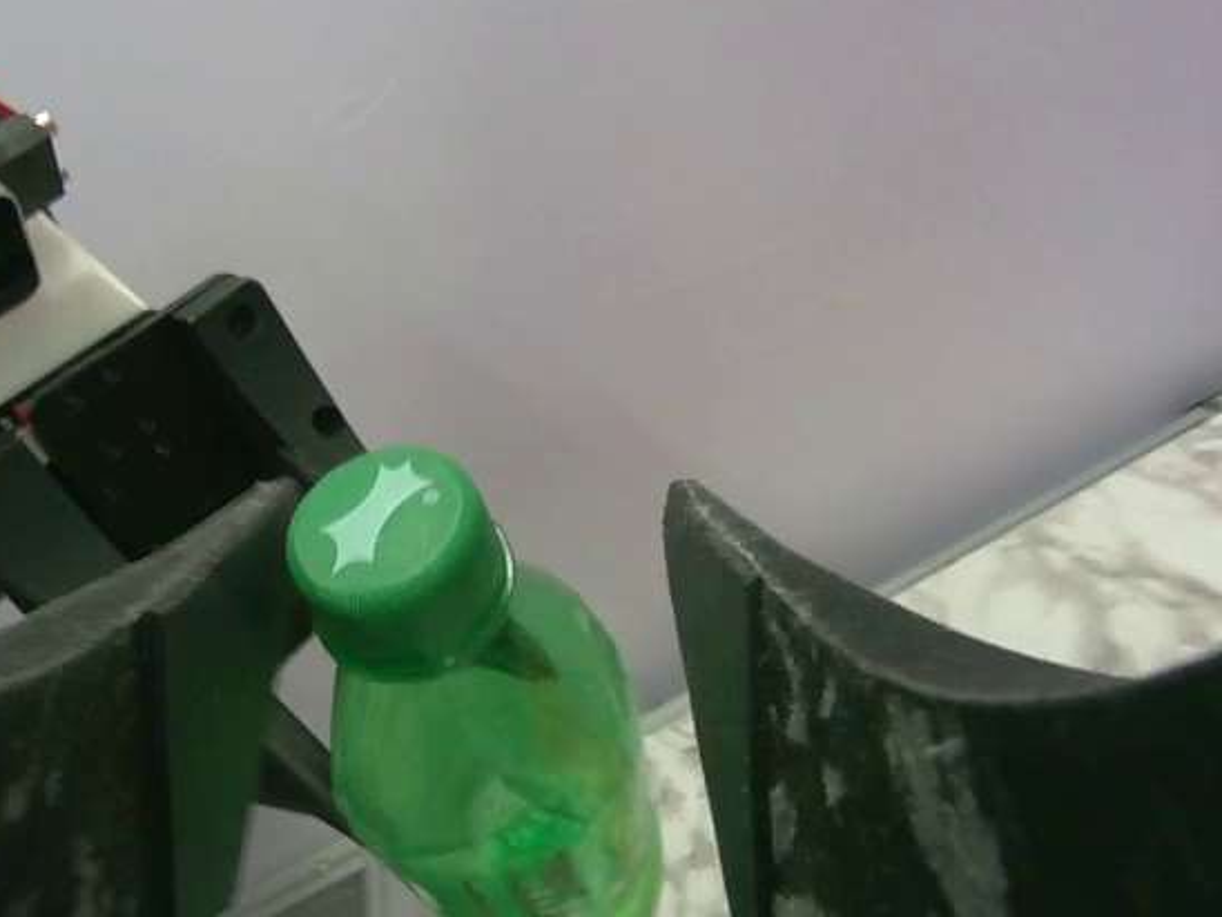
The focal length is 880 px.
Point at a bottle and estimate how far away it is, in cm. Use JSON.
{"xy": [487, 744], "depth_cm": 13.8}
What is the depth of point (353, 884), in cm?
69.3
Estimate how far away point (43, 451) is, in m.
0.196
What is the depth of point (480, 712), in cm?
13.6
